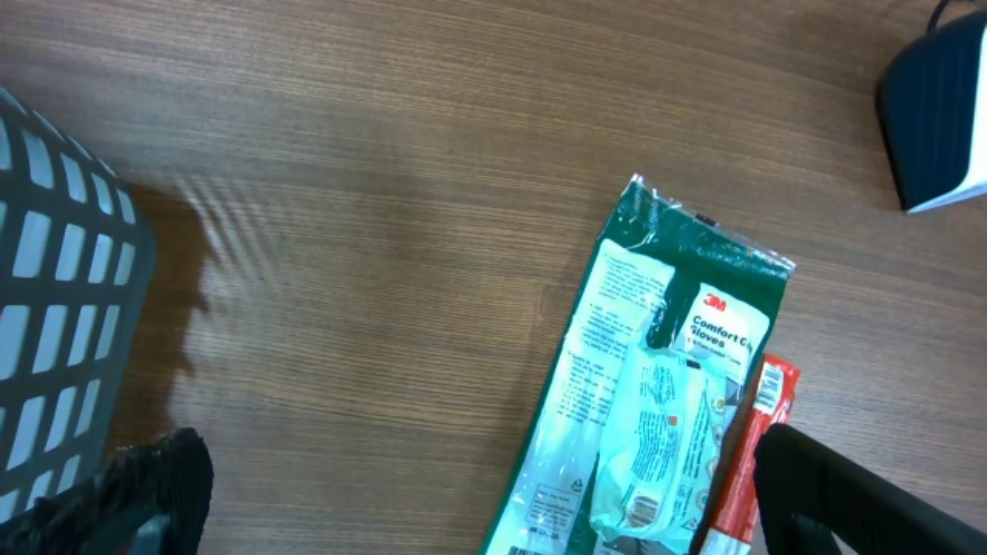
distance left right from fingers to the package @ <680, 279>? right 4.8 inches
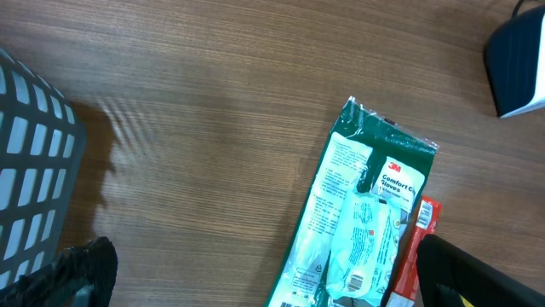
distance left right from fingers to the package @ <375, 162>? right 4.8 inches
